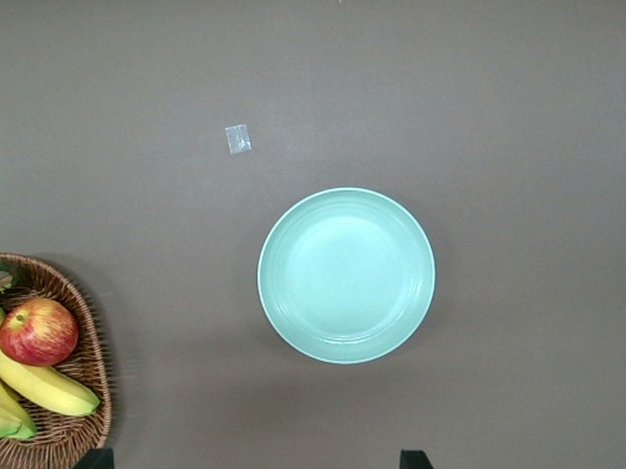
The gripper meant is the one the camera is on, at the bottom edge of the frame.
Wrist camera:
Query: How far must you still advance to be level with the small pale scrap?
Result: Around 40.0 centimetres to go.
Query: Euclidean distance, fingertips → the round pale mint-green shallow plate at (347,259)?
Result: My estimate: 40.8 centimetres.
Query: does the tool need to go right to center on the small pale scrap
Result: no
Query: In the end effector frame, what up/down move lines me up with the small pale scrap?
Result: 18.1 centimetres up in the wrist view.
